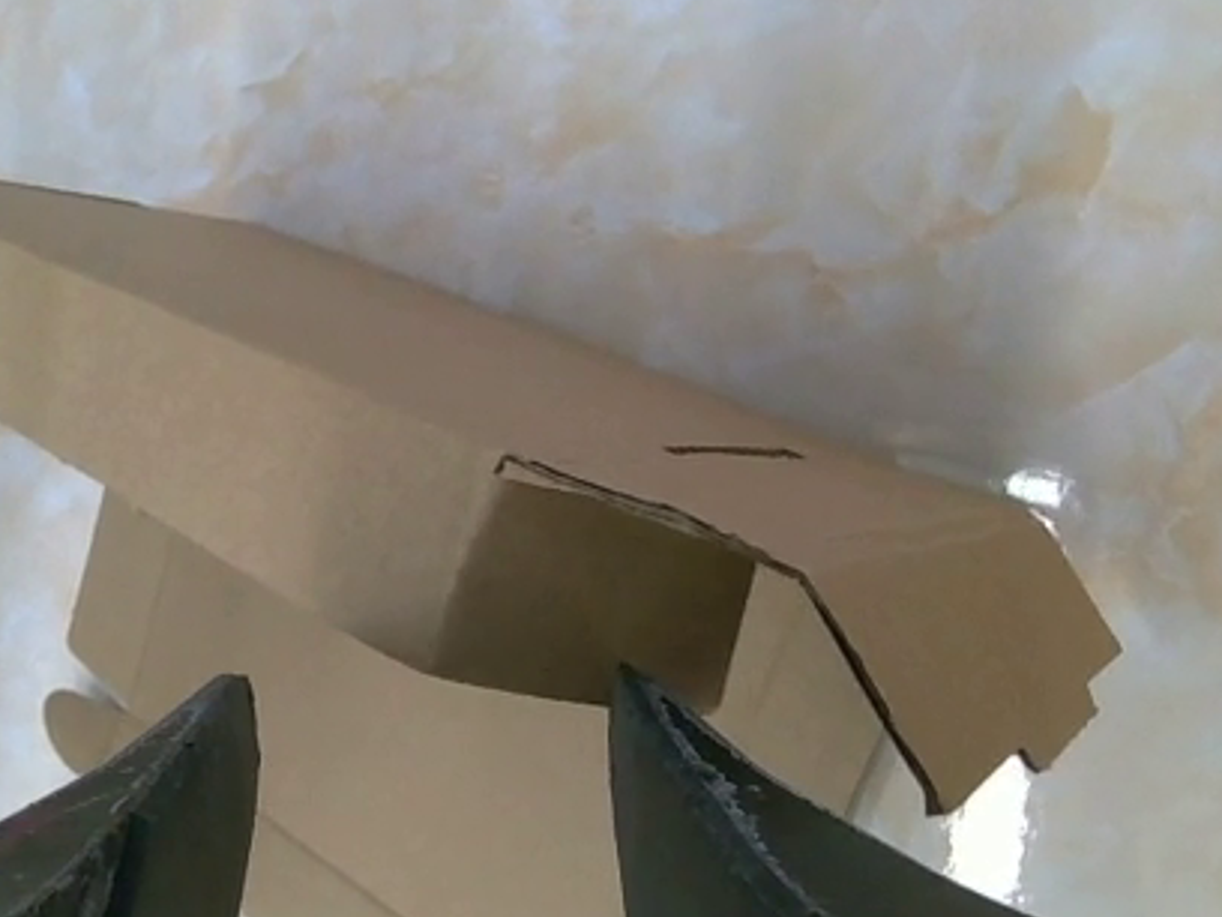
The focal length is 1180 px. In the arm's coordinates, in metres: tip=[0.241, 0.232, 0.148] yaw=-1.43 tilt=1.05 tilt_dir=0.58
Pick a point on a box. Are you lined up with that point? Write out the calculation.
Box: pixel (399, 504)
Spot straight below the gripper: (795, 646)
Offset right in the image ≈ -0.006 m
Offset up in the image ≈ 0.024 m
Image right, in the arm's axes = (cos(yaw), sin(yaw)) = (cos(-1.43), sin(-1.43)) = (0.140, -0.990)
Image up, in the arm's axes = (-sin(yaw), cos(yaw)) = (0.990, 0.140)
Move = offset right · image right + offset up · image up = -0.006 · (0.140, -0.990) + 0.024 · (0.990, 0.140) = (0.023, 0.009) m
Target = tip + move = (0.241, 0.232) + (0.023, 0.009) = (0.264, 0.241) m
Length of the move = √(0.023² + 0.009²) = 0.025 m
Lined up (within 0.02 m)? 0.025 ≥ 0.02, so no
